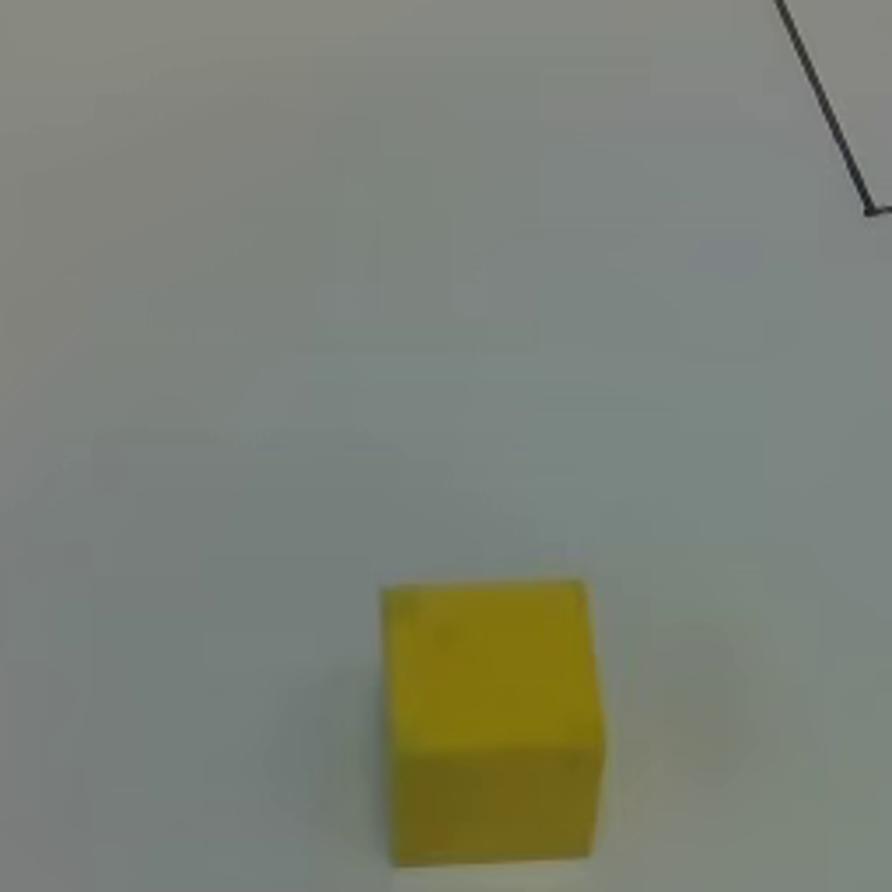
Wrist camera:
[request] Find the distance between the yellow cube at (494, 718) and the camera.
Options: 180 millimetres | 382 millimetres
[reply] 382 millimetres
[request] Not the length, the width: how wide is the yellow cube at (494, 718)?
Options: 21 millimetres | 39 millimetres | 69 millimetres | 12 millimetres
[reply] 39 millimetres
